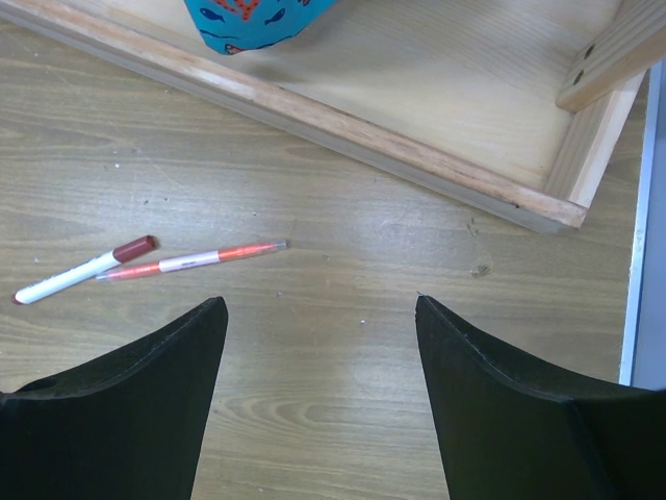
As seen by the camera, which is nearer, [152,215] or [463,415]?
[463,415]

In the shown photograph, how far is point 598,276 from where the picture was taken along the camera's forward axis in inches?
12.81

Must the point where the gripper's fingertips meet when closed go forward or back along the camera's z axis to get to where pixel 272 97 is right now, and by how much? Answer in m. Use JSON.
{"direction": "forward", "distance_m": 0.129}

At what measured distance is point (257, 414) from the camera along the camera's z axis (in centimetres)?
33.2

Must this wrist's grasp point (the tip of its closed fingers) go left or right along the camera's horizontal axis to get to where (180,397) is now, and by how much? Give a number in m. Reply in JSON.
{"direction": "left", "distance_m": 0.034}

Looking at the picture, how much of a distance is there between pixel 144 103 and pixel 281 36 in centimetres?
13.7

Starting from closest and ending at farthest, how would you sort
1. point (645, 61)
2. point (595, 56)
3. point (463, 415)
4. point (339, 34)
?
1. point (463, 415)
2. point (645, 61)
3. point (595, 56)
4. point (339, 34)

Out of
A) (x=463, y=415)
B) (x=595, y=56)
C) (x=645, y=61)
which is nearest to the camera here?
(x=463, y=415)

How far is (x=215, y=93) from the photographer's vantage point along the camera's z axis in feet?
0.976

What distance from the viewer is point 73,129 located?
33.4cm

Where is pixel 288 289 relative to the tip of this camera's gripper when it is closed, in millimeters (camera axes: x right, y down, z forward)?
(-32, 10, 182)

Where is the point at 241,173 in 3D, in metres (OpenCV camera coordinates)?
(-0.076, -0.064, 0.331)

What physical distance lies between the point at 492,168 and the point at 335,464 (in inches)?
10.60

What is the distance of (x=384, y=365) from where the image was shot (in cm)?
33.0

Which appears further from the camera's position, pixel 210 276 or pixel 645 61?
pixel 210 276

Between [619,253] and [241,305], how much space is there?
1.009 feet

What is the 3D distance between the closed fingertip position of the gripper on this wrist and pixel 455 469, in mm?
69

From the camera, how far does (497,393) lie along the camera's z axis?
0.074 m

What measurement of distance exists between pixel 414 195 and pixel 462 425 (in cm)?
25.1

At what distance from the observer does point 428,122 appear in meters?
0.323

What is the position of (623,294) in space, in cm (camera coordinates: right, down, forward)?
(23.2, 3.4, 32.5)

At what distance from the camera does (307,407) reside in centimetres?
33.1

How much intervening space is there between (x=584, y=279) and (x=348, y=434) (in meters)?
0.228

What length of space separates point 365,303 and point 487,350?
23.9cm

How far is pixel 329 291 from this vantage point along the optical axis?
1.084 ft

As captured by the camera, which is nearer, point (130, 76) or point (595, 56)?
point (595, 56)

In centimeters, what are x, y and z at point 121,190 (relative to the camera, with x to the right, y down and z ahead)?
(-17.6, -5.1, 33.4)
